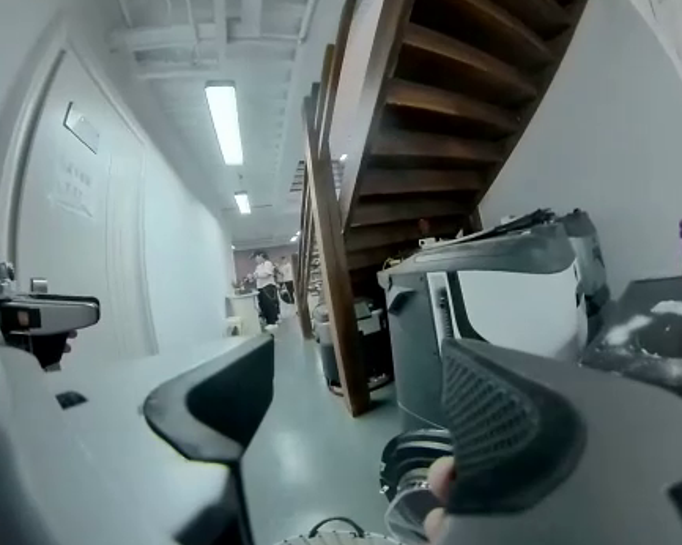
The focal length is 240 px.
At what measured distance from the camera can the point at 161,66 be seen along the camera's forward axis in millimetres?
1029

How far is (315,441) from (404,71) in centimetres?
216.8

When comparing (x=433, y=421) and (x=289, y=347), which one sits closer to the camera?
(x=433, y=421)

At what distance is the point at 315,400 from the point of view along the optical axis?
1926 millimetres

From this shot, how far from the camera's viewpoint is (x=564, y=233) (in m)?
0.566

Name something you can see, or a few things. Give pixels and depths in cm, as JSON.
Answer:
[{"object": "machine", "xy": [506, 301], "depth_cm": 54.5}]

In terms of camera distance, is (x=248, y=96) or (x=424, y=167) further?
(x=248, y=96)

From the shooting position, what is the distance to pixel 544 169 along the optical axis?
1.215m

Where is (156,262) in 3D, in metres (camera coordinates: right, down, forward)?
(-1.425, -0.027, 1.618)

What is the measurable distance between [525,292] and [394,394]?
153.4 centimetres

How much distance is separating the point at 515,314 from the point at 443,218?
1.580 m

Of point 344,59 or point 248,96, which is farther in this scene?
point 248,96

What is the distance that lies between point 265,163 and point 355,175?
238.4 cm

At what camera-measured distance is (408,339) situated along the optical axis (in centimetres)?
86.1

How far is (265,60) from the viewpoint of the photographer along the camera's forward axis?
1.290m

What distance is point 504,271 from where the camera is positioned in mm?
537

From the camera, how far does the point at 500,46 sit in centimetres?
76.7

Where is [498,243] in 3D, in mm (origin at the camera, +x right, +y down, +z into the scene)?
(442, -68, 590)
